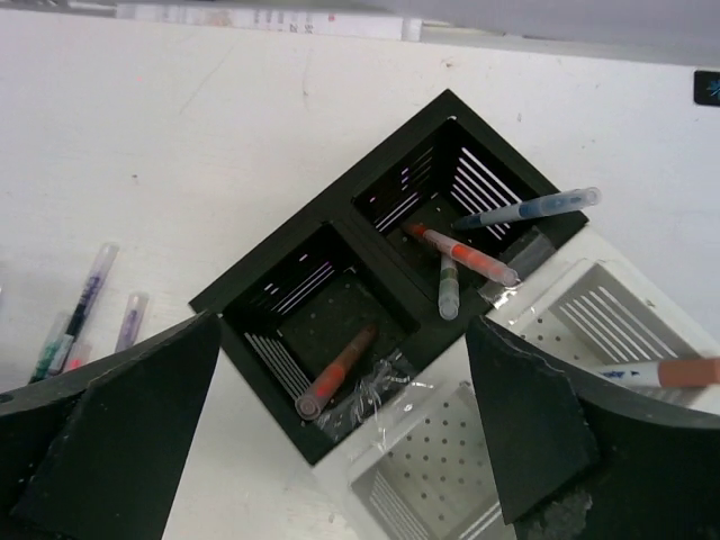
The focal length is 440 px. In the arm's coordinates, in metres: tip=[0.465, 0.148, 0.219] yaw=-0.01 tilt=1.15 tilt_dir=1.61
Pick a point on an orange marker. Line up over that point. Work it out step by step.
Orange marker: at (664, 371)
Going straight down, the gripper lands at: (378, 362)
Error right in the picture ≈ 0.147 m
Error up in the picture ≈ -0.012 m
Picture right, in the arm's axes = (cos(yaw), sin(yaw)) = (cos(-0.01), sin(-0.01)) = (1.000, -0.010)
Picture up, in the arm's axes = (-sin(yaw), cos(yaw)) = (0.010, 1.000)
Move = error right × picture right + error up × picture up = 0.147 × (1.000, -0.010) + (-0.012) × (0.010, 1.000) = (0.147, -0.013) m
Goal = tip + move = (0.465, 0.148) + (0.147, -0.013) = (0.612, 0.135) m
Distance to move = √(0.147² + (-0.013)²) = 0.148 m
Lined up before moving (within 0.02 m)? 0.148 ≥ 0.02, so no
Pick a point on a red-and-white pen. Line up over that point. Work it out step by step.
Red-and-white pen: at (461, 253)
Going straight down, the gripper lands at: (378, 362)
Error right in the picture ≈ 0.051 m
Error up in the picture ≈ 0.050 m
Picture right, in the arm's axes = (cos(yaw), sin(yaw)) = (cos(-0.01), sin(-0.01)) = (1.000, -0.010)
Picture up, in the arm's axes = (-sin(yaw), cos(yaw)) = (0.010, 1.000)
Move = error right × picture right + error up × picture up = 0.051 × (1.000, -0.010) + 0.050 × (0.010, 1.000) = (0.051, 0.049) m
Goal = tip + move = (0.465, 0.148) + (0.051, 0.049) = (0.516, 0.197) m
Distance to move = √(0.051² + 0.049²) = 0.071 m
Lined up before moving (within 0.02 m)? 0.071 ≥ 0.02, so no
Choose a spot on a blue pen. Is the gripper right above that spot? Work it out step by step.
Blue pen: at (529, 210)
Going straight down, the gripper lands at: (378, 362)
Error right in the picture ≈ 0.085 m
Error up in the picture ≈ 0.070 m
Picture right, in the arm's axes = (cos(yaw), sin(yaw)) = (cos(-0.01), sin(-0.01)) = (1.000, -0.010)
Picture up, in the arm's axes = (-sin(yaw), cos(yaw)) = (0.010, 1.000)
Move = error right × picture right + error up × picture up = 0.085 × (1.000, -0.010) + 0.070 × (0.010, 1.000) = (0.086, 0.069) m
Goal = tip + move = (0.465, 0.148) + (0.086, 0.069) = (0.551, 0.217) m
Distance to move = √(0.086² + 0.069²) = 0.110 m
Lined up (within 0.02 m)? 0.110 ≥ 0.02, so no
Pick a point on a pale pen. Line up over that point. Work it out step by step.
Pale pen: at (448, 287)
Going straight down, the gripper lands at: (378, 362)
Error right in the picture ≈ 0.042 m
Error up in the picture ≈ 0.027 m
Picture right, in the arm's axes = (cos(yaw), sin(yaw)) = (cos(-0.01), sin(-0.01)) = (1.000, -0.010)
Picture up, in the arm's axes = (-sin(yaw), cos(yaw)) = (0.010, 1.000)
Move = error right × picture right + error up × picture up = 0.042 × (1.000, -0.010) + 0.027 × (0.010, 1.000) = (0.042, 0.027) m
Goal = tip + move = (0.465, 0.148) + (0.042, 0.027) = (0.507, 0.175) m
Distance to move = √(0.042² + 0.027²) = 0.050 m
Lined up before moving (within 0.02 m)? 0.050 ≥ 0.02, so no
